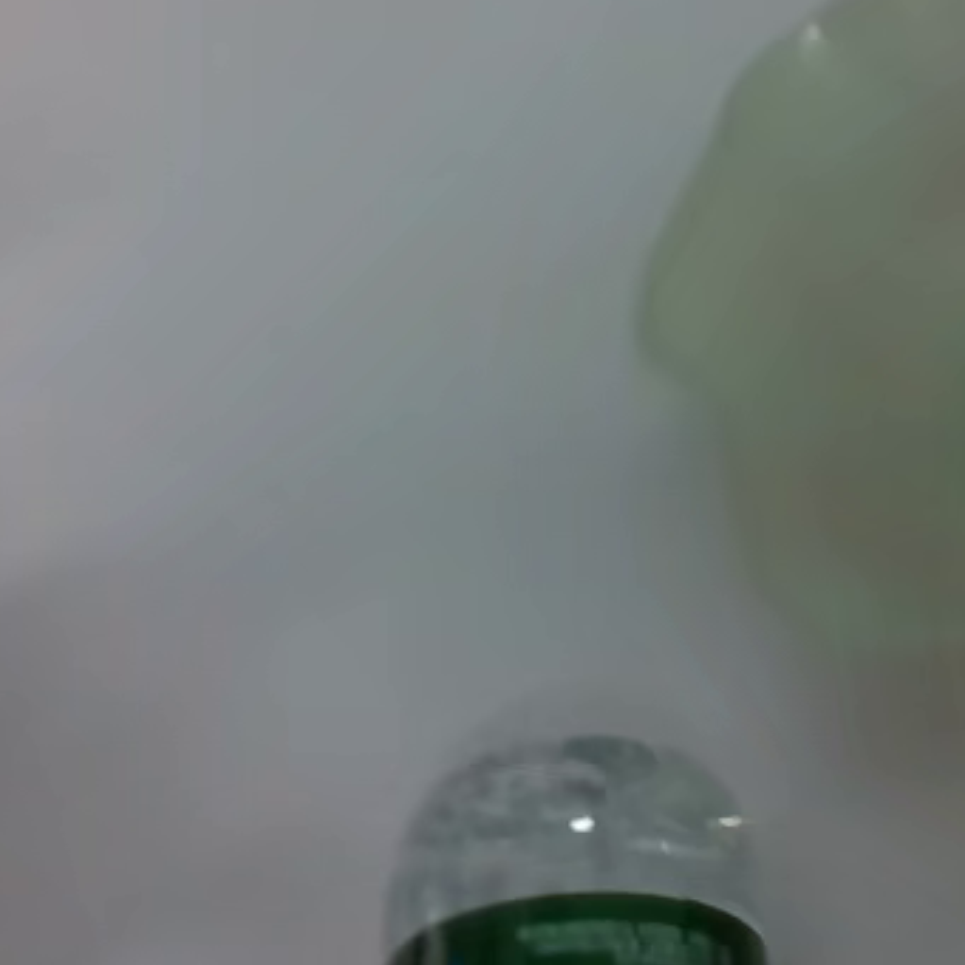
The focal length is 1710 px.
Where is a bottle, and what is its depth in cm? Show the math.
Position in the image: (573, 881)
Opposite edges: (394, 885), (748, 885)
Apparent span = 748 - 394 = 354 px
True span ~ 5.5 cm
Depth = focal length * true span / apparent span = 1710 * 5.5 / 354 = 26.6 cm
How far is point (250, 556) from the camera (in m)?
0.374
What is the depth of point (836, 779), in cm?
31.4
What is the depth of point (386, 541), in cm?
37.0
